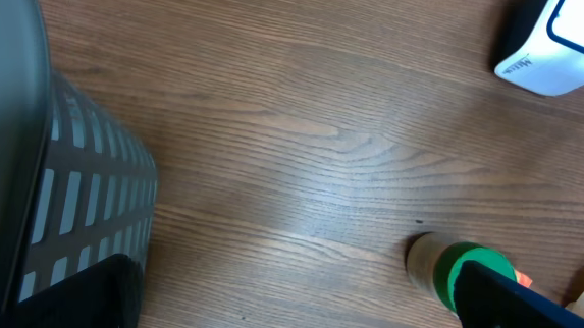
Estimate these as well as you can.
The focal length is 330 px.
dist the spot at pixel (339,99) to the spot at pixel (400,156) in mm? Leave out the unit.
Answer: 94
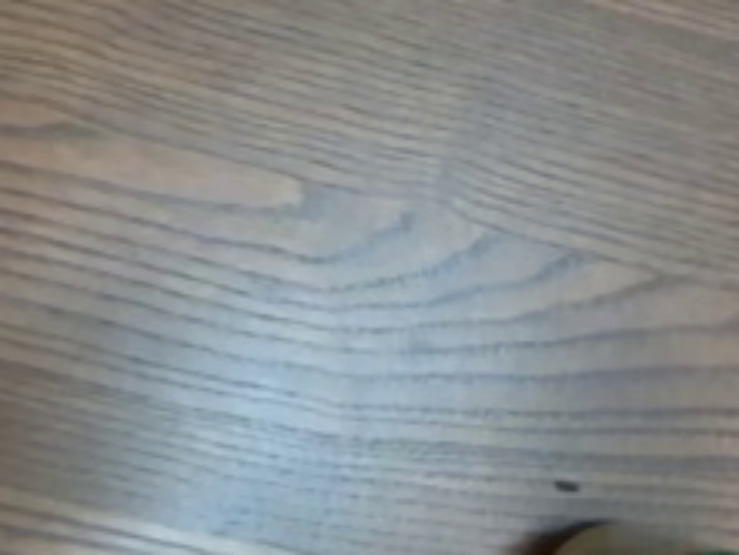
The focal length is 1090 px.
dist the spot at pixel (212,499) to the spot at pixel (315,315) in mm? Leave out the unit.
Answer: 71
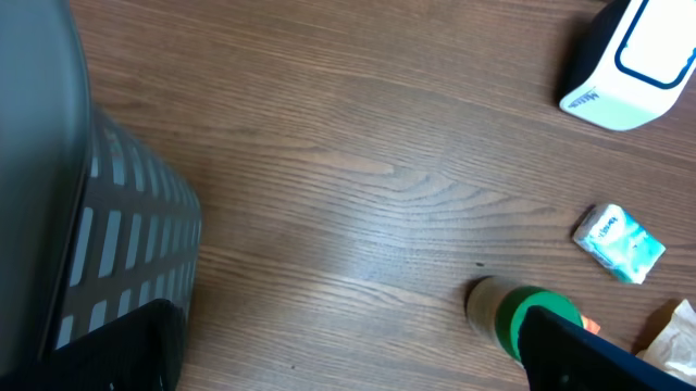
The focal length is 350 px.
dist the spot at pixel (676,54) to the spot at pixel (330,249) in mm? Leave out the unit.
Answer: 382
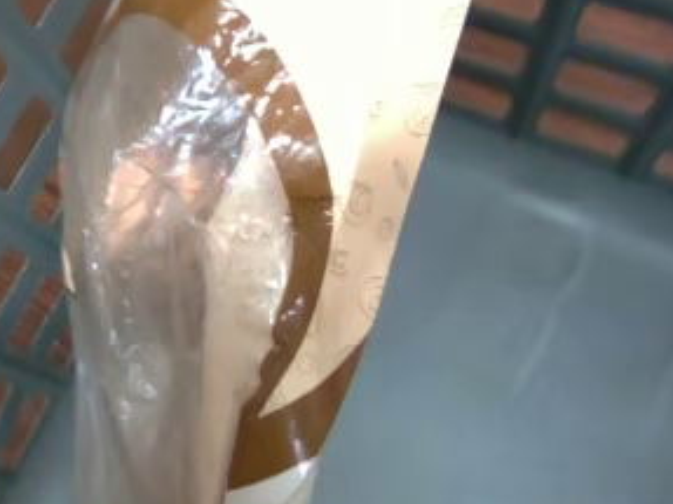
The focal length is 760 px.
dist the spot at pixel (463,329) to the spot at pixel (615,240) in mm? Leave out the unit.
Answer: 57
